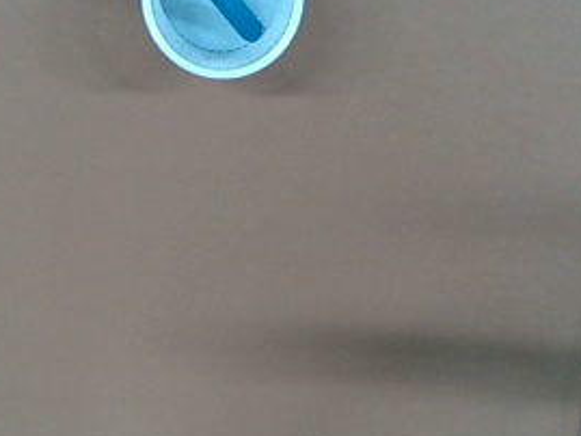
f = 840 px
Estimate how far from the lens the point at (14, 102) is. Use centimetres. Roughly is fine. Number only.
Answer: 57
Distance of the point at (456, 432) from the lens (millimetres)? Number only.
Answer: 674
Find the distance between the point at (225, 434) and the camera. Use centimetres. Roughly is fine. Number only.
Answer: 66
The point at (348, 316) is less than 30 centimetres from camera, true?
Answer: No
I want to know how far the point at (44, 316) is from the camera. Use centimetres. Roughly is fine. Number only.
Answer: 61
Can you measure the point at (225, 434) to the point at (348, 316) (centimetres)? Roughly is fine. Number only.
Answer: 14
